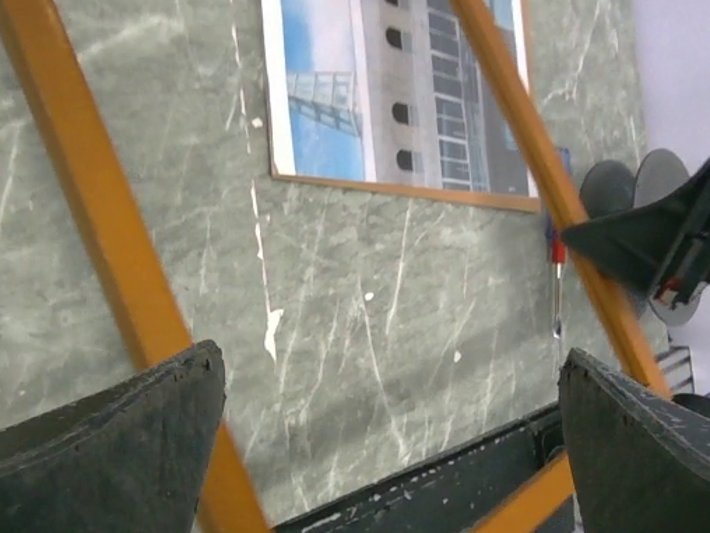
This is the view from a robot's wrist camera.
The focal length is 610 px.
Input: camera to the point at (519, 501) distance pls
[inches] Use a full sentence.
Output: From where the picture was taken, the point at (519, 501) is about 12.6 inches away.
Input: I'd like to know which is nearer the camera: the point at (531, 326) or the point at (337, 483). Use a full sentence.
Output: In the depth comparison of the point at (531, 326) and the point at (337, 483), the closer one is the point at (337, 483).
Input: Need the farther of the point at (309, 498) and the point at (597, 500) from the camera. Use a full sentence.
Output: Depth comparison of the point at (309, 498) and the point at (597, 500): the farther is the point at (309, 498).
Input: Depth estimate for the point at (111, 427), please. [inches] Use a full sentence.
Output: The distance between the lens and the point at (111, 427) is 3.8 inches.
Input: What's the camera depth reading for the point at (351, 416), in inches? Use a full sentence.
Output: Along the camera's viewing axis, the point at (351, 416) is 16.7 inches out.
